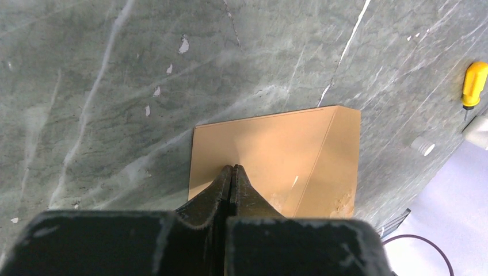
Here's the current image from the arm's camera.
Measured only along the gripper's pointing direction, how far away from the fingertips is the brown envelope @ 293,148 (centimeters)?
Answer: 2.6 cm
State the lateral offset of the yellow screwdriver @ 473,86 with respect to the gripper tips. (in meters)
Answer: Right 0.290 m
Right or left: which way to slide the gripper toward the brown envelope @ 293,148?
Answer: Right
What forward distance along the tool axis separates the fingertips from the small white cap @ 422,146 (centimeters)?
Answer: 12.2 cm
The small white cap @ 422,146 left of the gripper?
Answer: No
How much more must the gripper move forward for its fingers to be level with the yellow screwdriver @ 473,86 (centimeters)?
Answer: 16.6 cm
